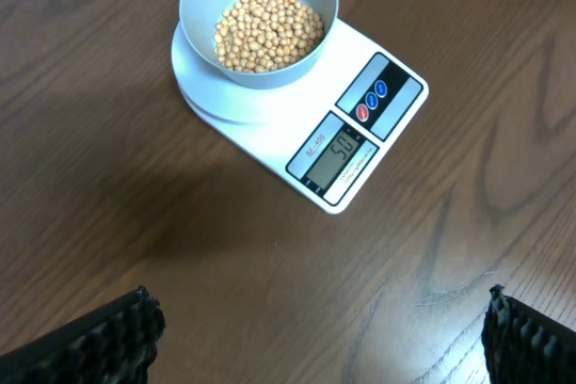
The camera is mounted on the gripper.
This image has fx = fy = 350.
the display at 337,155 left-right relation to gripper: Right
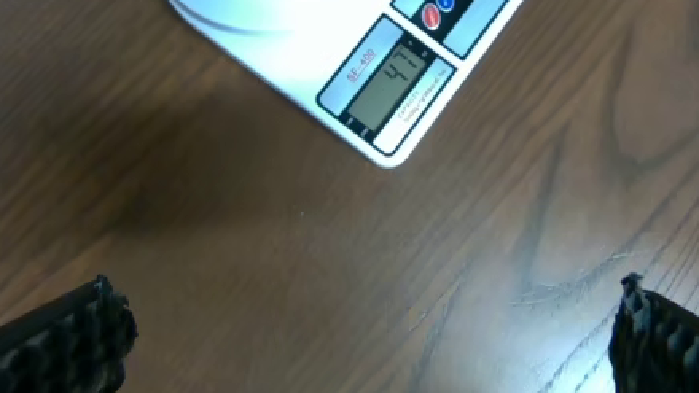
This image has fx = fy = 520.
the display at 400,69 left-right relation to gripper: Right
